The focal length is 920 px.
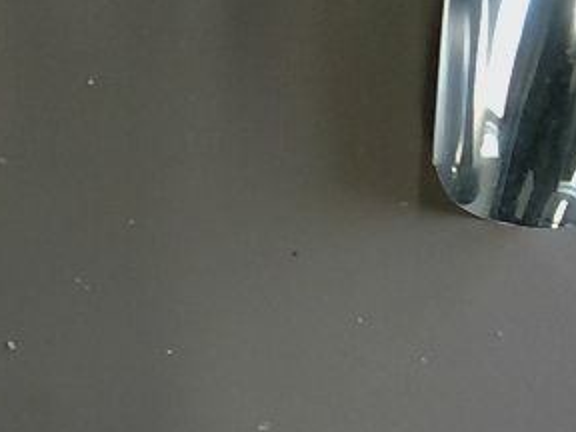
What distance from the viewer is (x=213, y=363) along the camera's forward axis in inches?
13.09

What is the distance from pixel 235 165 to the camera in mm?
332

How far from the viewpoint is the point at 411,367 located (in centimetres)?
33.6

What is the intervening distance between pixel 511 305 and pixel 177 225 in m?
0.123

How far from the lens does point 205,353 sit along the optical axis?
1.090 ft

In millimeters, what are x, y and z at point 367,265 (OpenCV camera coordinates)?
(28, 17, 335)

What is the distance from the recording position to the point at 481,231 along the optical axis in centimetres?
33.7

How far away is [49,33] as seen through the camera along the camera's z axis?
32.8 cm

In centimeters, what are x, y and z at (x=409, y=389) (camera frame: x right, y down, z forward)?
(4.3, 6.2, 33.6)

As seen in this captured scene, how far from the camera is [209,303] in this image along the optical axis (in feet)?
1.090

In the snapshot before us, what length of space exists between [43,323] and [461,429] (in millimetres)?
154

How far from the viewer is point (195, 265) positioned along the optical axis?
0.332 m

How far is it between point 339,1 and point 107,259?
125 millimetres

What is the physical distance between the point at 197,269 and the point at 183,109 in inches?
2.28

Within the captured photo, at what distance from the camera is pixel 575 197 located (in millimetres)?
319

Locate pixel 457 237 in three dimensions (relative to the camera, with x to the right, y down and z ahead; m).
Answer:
(0.060, 0.007, 0.336)

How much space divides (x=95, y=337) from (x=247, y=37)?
0.121 m

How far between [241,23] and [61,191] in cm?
8.9
